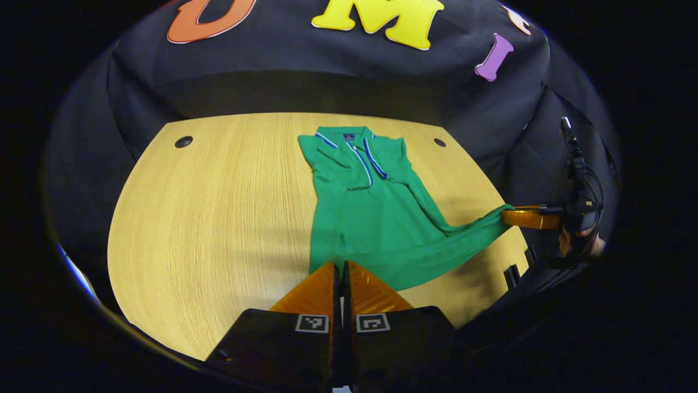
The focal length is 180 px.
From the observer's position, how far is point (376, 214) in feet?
0.884

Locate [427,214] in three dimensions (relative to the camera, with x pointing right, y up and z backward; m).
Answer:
(0.145, -0.031, -0.288)

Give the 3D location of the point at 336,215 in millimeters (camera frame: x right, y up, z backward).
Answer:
(-15, -27, -255)

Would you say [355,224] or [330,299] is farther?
[355,224]

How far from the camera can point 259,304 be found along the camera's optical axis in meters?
0.174

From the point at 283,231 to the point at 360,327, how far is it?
8.29 inches

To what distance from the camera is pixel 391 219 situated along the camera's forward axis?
26.9 cm

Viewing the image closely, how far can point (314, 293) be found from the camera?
0.085 metres

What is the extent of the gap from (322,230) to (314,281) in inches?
5.62

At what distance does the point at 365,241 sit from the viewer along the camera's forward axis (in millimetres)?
241

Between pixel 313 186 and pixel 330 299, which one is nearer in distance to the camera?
pixel 330 299

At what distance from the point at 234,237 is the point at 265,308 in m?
0.125

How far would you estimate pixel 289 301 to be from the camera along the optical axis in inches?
2.97

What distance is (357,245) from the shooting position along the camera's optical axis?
0.236 metres

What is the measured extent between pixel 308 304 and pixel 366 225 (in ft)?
0.618

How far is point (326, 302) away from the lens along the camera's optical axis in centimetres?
7.8

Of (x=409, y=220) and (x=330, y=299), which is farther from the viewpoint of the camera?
(x=409, y=220)

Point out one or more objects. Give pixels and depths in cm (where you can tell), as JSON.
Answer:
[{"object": "wooden table", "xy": [218, 218]}, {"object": "green polo shirt", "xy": [371, 218], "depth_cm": 26.3}]
